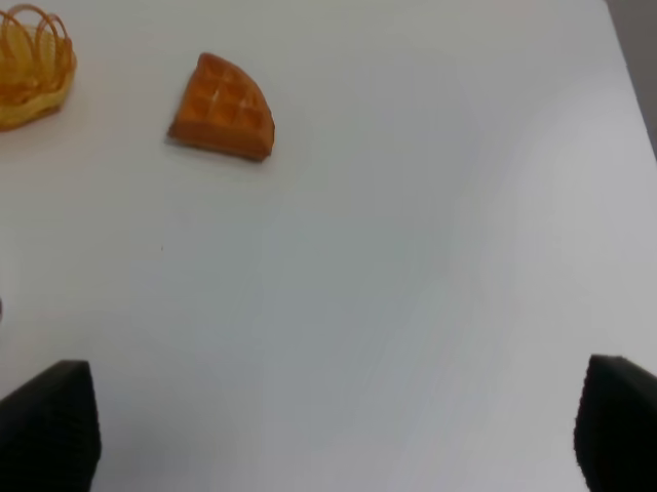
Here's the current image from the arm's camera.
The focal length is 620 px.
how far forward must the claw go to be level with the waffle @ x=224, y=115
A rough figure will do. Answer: 40 centimetres
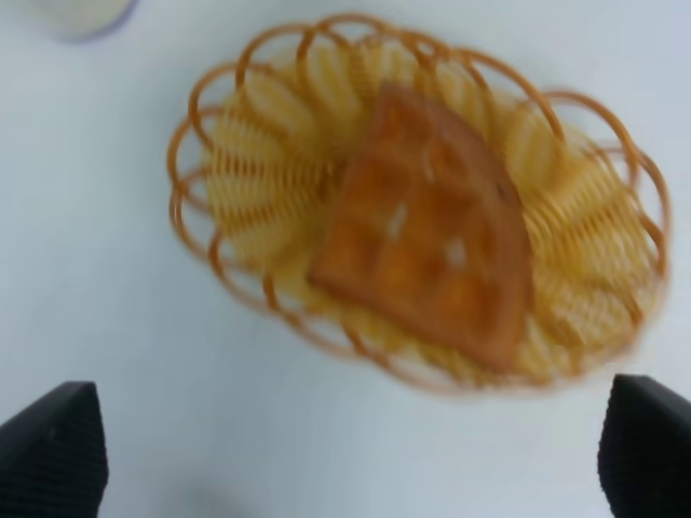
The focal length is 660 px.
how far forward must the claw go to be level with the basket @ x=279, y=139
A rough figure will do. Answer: 18 centimetres
